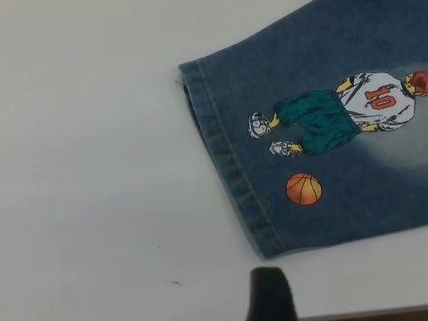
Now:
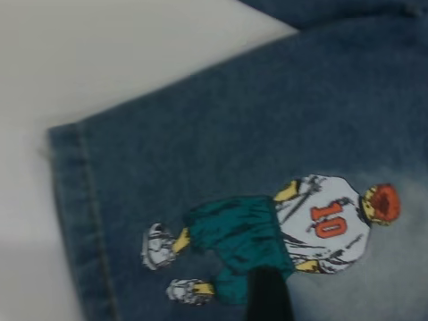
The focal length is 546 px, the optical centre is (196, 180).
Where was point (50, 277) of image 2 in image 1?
[203, 142]
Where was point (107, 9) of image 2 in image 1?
[212, 7]
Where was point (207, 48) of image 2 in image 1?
[276, 14]
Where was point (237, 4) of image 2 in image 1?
out of view
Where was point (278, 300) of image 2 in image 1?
on the gripper
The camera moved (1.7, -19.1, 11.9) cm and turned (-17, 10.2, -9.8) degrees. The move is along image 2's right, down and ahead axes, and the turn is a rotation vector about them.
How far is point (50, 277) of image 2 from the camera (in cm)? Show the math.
Same point in image 1: (203, 142)
Lens distortion: small
Corrected for the turn = (203, 142) rotated by (17, -10.2, 9.8) degrees = (124, -37)
Disparity in y = -37 - 277 = -314 px
Pixels from centre = -37 - 180 = -217 px
Depth = (focal length * move down - pixels from centre * move ahead) / disparity = (546 * (-19.1) - (-217) * 11.9) / (-314) = (-10428.6 - (-2582.3)) / (-314) = -7846.3 / (-314) = 25.0 cm
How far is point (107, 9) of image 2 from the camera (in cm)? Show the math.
Same point in image 1: (212, 7)
Lens distortion: small
Corrected for the turn = (212, 7) rotated by (17, -10.2, 9.8) degrees = (159, -200)
Disparity in y = -200 - 9 = -209 px
Pixels from centre = -200 - 180 = -380 px
Depth = (focal length * move down - pixels from centre * move ahead) / disparity = (546 * (-19.1) - (-380) * 11.9) / (-209) = (-10428.6 - (-4522)) / (-209) = -5906.6 / (-209) = 28.3 cm
